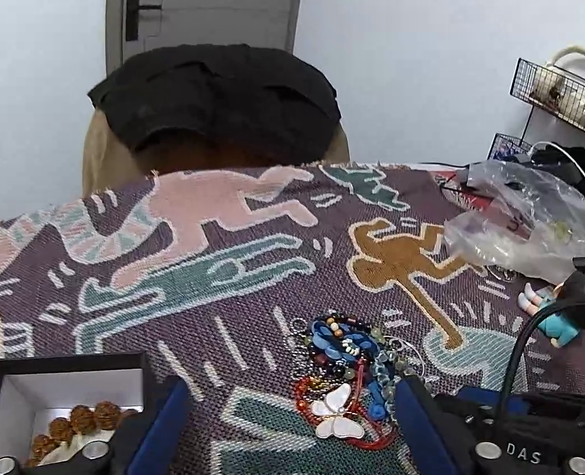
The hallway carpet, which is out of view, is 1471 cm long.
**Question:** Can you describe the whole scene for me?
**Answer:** A table is covered with a purple woven cloth showing cartoon-like figures in pink, teal and brown. A pile of colorful beaded jewelry lies on it, with a box at the lower left and a clear plastic bag on the right. Behind the table are a chair with dark fabric draped over it, a pale wall and a grey door.

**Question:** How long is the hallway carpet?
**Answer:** The hallway carpet is 1471 cm long.

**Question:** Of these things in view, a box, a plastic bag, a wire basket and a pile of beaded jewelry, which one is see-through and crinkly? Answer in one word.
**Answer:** Bag

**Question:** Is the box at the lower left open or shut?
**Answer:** The box is open, with brown beads visible inside.

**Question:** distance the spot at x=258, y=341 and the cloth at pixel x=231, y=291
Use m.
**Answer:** 0.058

